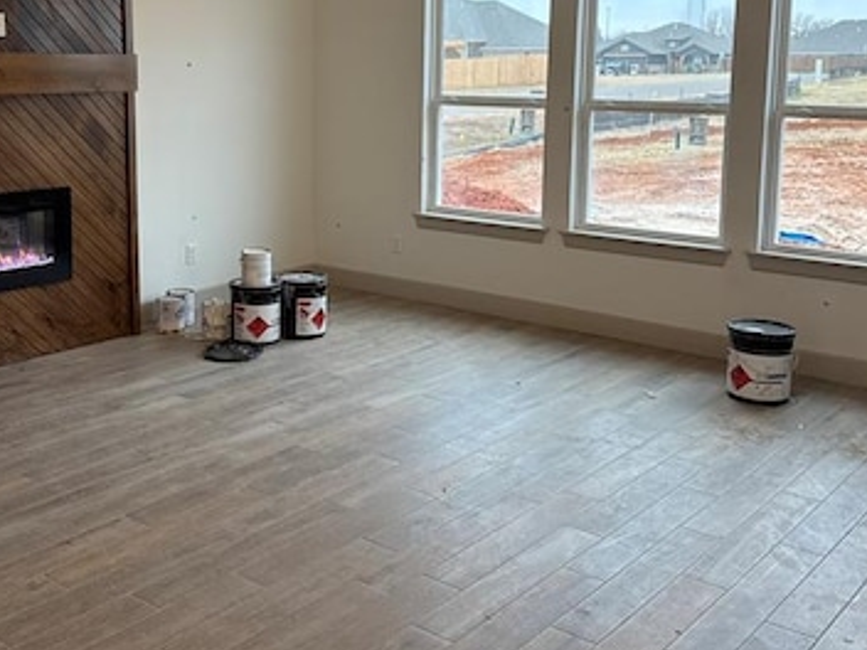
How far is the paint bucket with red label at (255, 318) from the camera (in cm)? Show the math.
Edge pixels: (256, 286), (256, 347)
Actual size ~ 33.6 cm
Size in pixels = 347 - 286 = 61 px
Focal length ~ 1040 px
Depth = focal length * actual size / size in pixels = 1040 * 33.6 / 61 = 572.9 cm
